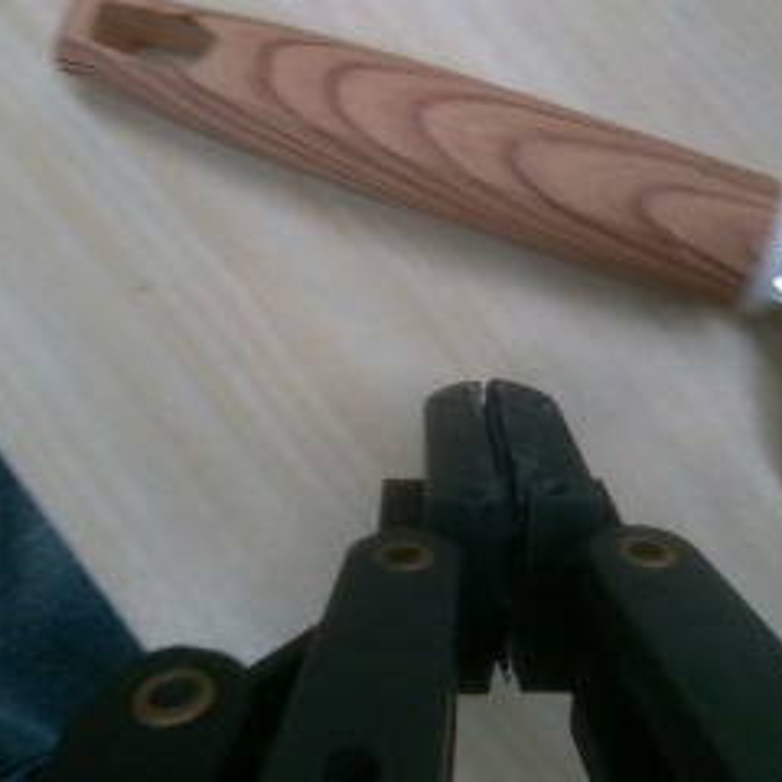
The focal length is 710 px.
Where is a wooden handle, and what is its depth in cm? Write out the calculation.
Position in the image: (408, 131)
Edges: (407, 202), (449, 71)
Apparent size = √((449 − 407)² + (202 − 71)²) = 138 px
Physical size ≈ 2.2 cm
Distance = focal length × physical size / apparent size = 710 × 2.2 / 138 = 11.3 cm
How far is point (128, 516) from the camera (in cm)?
12.8
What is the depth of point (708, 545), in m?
0.124
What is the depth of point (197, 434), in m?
0.128
